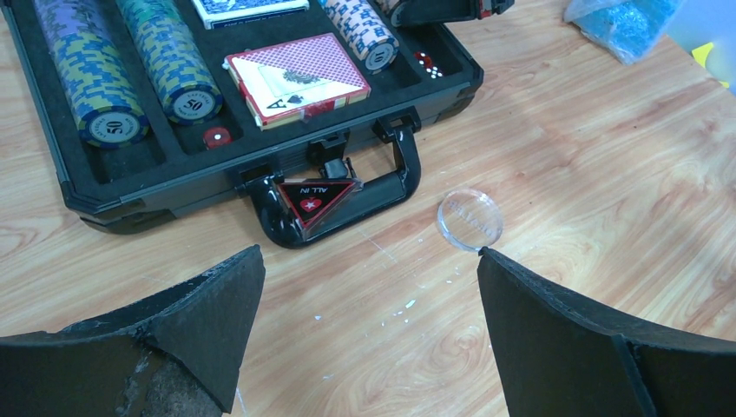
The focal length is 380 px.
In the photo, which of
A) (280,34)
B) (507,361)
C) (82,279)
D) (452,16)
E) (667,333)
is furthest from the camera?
(452,16)

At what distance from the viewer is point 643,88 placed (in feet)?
1.576

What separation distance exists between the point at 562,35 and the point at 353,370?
1.621ft

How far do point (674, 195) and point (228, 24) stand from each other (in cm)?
47.4

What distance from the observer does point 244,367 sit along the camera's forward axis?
0.243 metres

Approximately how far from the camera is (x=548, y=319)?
91 mm

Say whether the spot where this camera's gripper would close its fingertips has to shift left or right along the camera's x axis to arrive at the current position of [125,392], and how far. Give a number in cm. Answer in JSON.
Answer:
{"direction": "left", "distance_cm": 4.2}

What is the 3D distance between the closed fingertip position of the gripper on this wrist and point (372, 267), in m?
0.145

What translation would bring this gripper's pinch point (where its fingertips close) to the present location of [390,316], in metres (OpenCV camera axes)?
(0.013, 0.060, 0.128)

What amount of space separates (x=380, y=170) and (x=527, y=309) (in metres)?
0.241

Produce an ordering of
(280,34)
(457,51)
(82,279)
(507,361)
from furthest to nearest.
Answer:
(457,51) → (280,34) → (82,279) → (507,361)

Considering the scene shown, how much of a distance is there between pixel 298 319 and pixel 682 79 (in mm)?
597

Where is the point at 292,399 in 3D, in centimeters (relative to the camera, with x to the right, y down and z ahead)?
(-5.3, 12.0, 24.0)

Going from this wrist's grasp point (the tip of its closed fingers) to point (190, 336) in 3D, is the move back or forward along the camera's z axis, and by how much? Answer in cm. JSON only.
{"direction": "back", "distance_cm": 6.2}

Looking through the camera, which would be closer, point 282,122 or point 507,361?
point 507,361

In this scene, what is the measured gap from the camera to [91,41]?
248 mm

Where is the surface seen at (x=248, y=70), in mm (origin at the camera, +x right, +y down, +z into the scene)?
(-92, -103, 273)

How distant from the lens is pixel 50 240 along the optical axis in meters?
0.250

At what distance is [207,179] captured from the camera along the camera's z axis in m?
0.246

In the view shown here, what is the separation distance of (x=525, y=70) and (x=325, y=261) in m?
0.337

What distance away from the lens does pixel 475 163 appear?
0.361 meters

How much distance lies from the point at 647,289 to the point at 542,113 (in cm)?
20.6

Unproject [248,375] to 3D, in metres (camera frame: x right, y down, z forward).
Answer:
(-0.081, 0.106, 0.241)

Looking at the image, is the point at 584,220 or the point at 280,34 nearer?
the point at 280,34

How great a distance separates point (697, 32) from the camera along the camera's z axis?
592mm

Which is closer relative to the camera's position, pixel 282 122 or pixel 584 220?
pixel 282 122

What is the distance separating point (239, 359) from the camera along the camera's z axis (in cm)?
12.2
